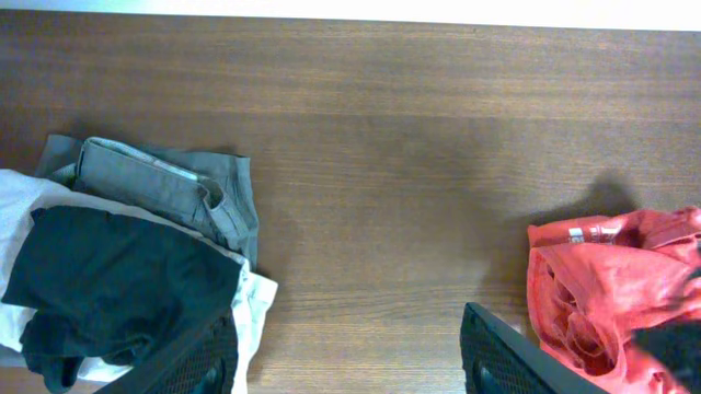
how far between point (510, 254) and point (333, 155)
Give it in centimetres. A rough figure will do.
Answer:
27 centimetres.
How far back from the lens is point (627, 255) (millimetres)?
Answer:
416 millimetres.
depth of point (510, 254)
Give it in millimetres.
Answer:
475 millimetres.
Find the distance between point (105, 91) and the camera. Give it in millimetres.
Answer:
489 millimetres.
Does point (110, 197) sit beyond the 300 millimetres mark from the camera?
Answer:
Yes.
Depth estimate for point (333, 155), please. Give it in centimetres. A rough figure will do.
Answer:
49 centimetres.
